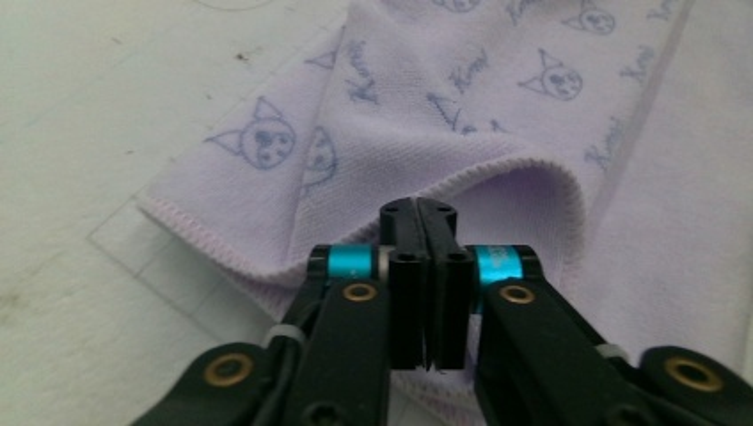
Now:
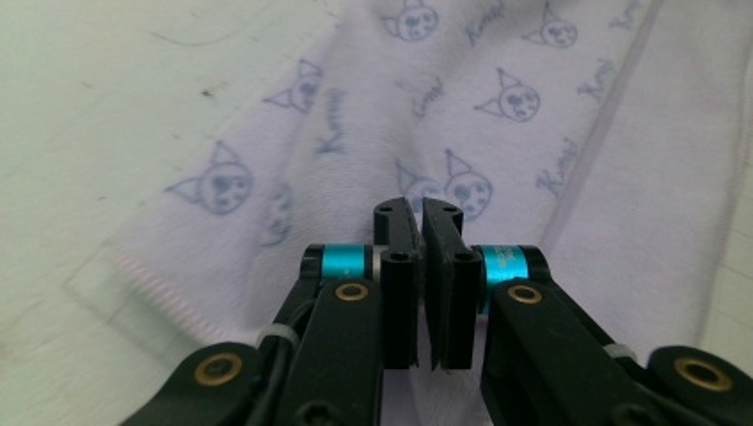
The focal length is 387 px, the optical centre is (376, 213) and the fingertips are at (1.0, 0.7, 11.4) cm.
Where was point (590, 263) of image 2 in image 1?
[637, 242]
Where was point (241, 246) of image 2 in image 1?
[283, 202]
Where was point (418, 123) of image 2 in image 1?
[464, 91]
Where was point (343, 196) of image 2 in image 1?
[388, 156]
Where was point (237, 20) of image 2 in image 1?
out of view
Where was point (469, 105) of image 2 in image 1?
[513, 81]
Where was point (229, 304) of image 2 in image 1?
[271, 258]
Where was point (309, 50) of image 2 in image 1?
[347, 23]
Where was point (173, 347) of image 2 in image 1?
[203, 306]
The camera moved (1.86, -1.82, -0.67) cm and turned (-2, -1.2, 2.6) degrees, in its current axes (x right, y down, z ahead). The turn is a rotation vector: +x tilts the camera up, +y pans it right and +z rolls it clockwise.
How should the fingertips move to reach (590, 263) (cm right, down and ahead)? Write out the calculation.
Same point in image 1: (637, 242)
Lens distortion: small
Without the rotation = (637, 242) rotated by (2, 1.2, -2.6) degrees = (649, 217)
Parallax in x = 649 - 590 = 59 px
Pixels from centre = 649 - 376 = 273 px
Depth = (focal length * move right - pixels from centre * move ahead) / parallax = (387 * 1.86 - 273 * (-0.67)) / 59 = (719.82 - (-182.91)) / 59 = 902.73 / 59 = 15.3 cm
Right of the camera = (x - centre x) * depth / focal length = (590 - 376) * 15.3 / 387 = 8.5 cm
Down from the camera = (y - centre y) * depth / focal length = (263 - 213) * 15.3 / 387 = 2.0 cm
From the fingertips = (right, down, depth) - fingertips = (8.5, 2.0, 15.3) - (1.0, 0.7, 11.4) = (7.5, 1.3, 3.9) cm
If I closed now, would that point be between the fingertips? no
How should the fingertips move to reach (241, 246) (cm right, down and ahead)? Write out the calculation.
Same point in image 1: (283, 202)
Lens distortion: small
Without the rotation = (283, 202) rotated by (2, 1.2, -2.6) degrees = (291, 193)
Parallax in y = 193 - 246 = -53 px
Pixels from centre = 193 - 213 = -20 px
Depth = (focal length * move down - pixels from centre * move ahead) / parallax = (387 * (-1.82) - (-20) * (-0.67)) / (-53) = (-704.34 - 13.4) / (-53) = -717.74 / (-53) = 13.5 cm
Right of the camera = (x - centre x) * depth / focal length = (241 - 376) * 13.5 / 387 = -4.7 cm
Down from the camera = (y - centre y) * depth / focal length = (246 - 213) * 13.5 / 387 = 1.2 cm
From the fingertips = (right, down, depth) - fingertips = (-4.7, 1.2, 13.5) - (1.0, 0.7, 11.4) = (-5.7, 0.5, 2.1) cm
If I closed now, would that point be between the fingertips? no
